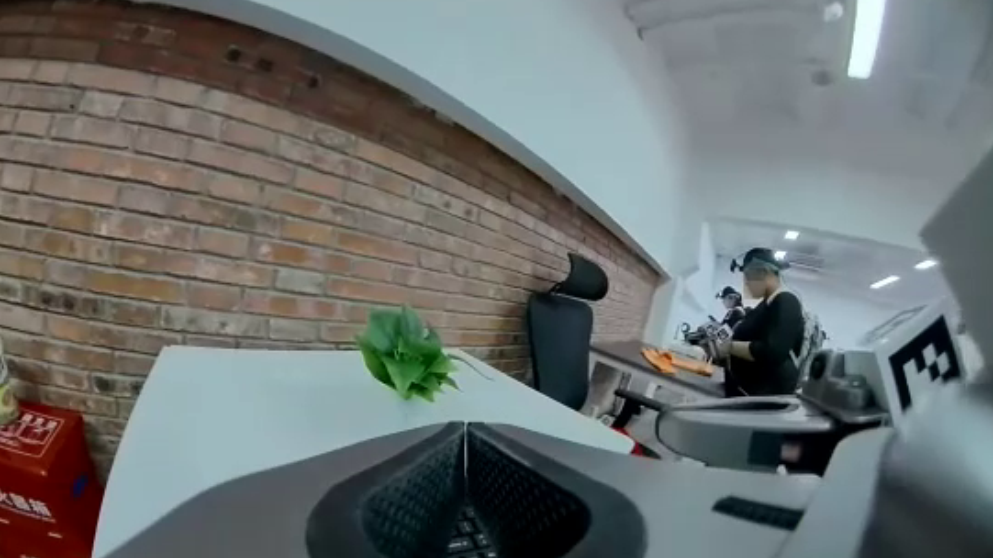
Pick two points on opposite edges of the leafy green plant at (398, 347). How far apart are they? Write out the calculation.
Actual size ≈ 13.1 cm
Endpoints: (370, 319), (440, 389)
Apparent size = √((440 − 370)² + (389 − 319)²) = 99 px
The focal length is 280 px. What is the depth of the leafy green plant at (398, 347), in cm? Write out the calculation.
Depth = focal length × actual size ÷ apparent size = 280 × 13.1 ÷ 99 = 37.1 cm
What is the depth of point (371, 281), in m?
0.691
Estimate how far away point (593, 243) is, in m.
1.379
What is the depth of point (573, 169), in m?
0.918
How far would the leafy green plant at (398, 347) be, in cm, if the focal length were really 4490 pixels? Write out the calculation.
Depth = focal length × actual size ÷ apparent size = 4490 × 13.1 ÷ 99 = 594.1 cm
